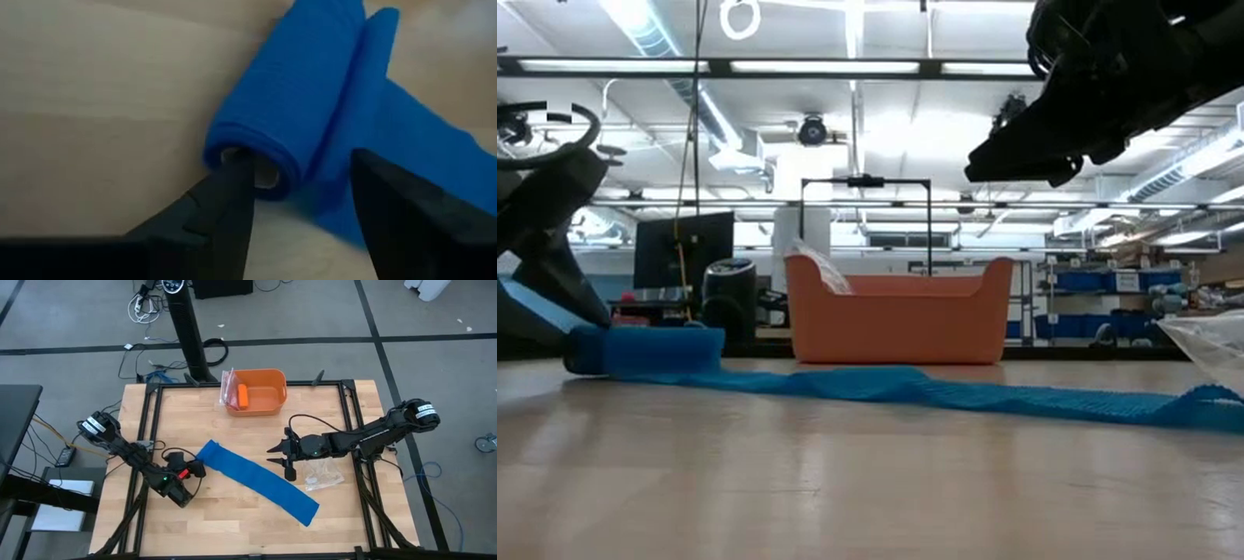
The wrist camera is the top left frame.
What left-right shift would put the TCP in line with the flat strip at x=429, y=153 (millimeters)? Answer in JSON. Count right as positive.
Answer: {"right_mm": 84}
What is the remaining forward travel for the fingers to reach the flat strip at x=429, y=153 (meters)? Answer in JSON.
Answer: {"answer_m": 0.086}
